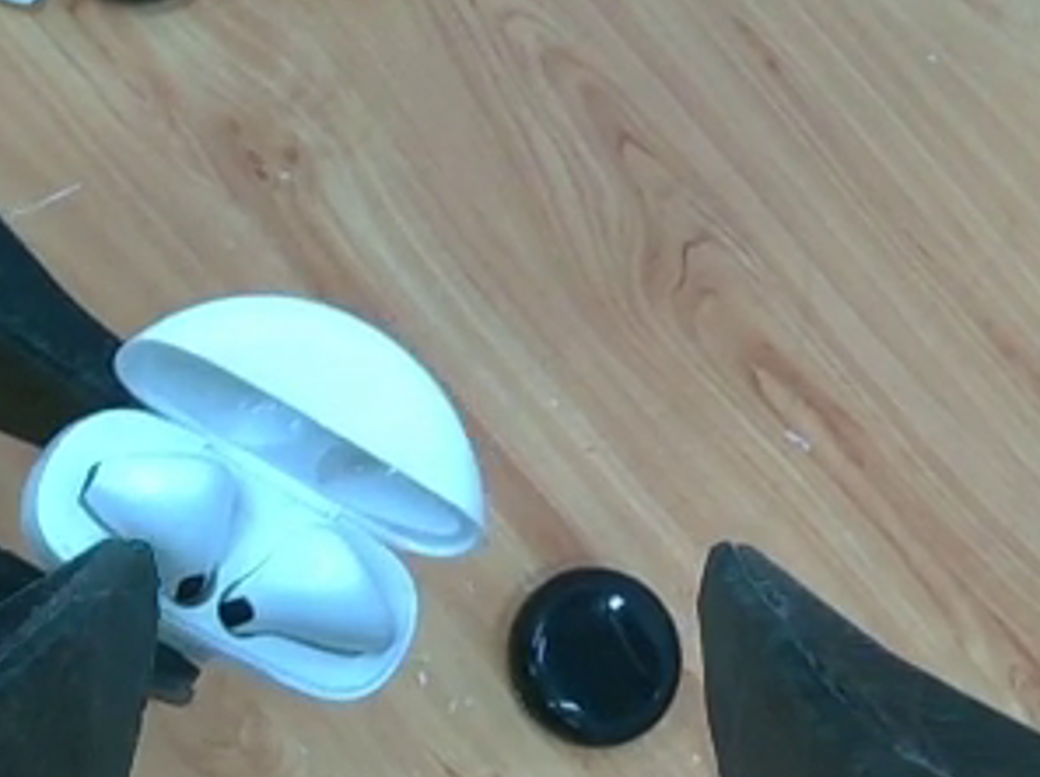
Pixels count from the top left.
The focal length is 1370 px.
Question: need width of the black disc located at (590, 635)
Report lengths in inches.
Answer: ~1.9 inches

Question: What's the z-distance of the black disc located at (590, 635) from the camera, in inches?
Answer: ~14.6 inches

